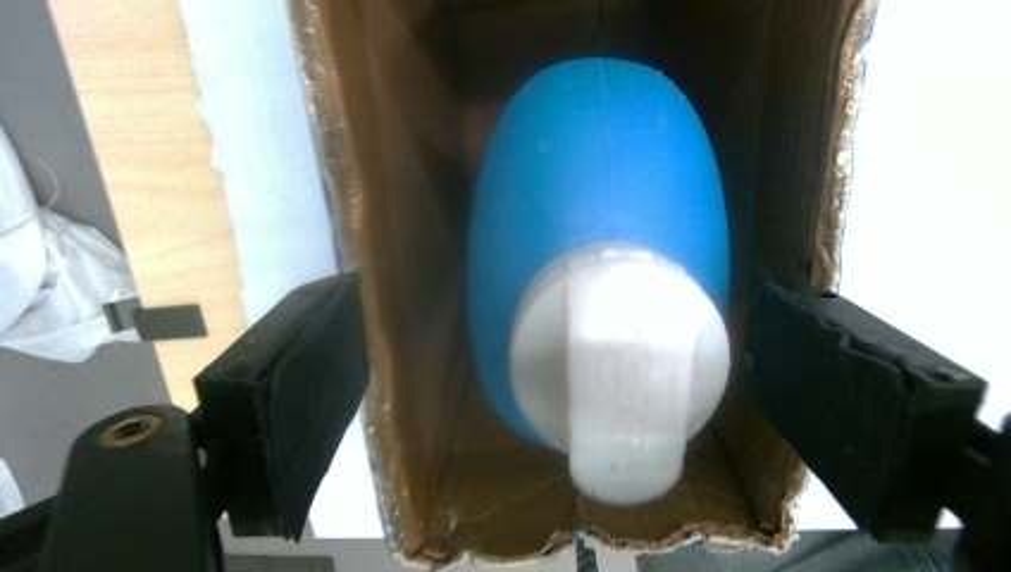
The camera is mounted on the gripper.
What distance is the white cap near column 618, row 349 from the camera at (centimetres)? 6.8
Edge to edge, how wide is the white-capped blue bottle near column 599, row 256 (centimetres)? 4.7
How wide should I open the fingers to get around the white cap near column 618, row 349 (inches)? 1.2
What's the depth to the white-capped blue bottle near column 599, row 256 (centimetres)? 7.6
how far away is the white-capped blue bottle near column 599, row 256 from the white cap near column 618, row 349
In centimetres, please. 1.5
